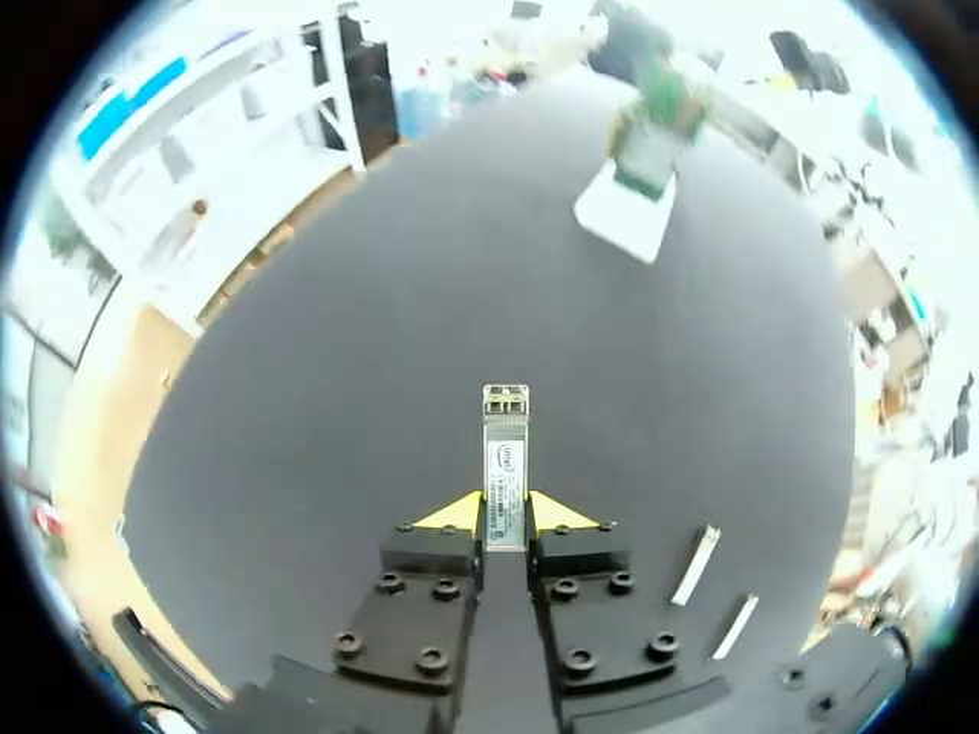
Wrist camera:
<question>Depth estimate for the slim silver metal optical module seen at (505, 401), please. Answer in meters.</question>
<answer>0.111 meters</answer>
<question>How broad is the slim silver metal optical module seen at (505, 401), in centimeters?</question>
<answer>1.5 centimeters</answer>
